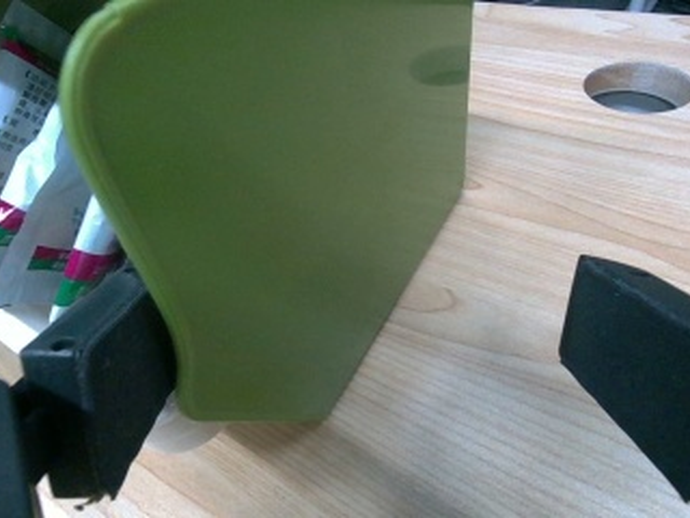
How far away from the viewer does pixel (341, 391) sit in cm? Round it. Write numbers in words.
Fifteen centimetres

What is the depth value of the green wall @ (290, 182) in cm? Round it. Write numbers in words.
Nine centimetres

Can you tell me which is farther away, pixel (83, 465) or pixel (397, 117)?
Pixel (397, 117)

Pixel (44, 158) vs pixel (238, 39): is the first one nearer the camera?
No

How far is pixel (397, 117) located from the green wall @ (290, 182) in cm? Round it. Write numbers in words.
Five centimetres

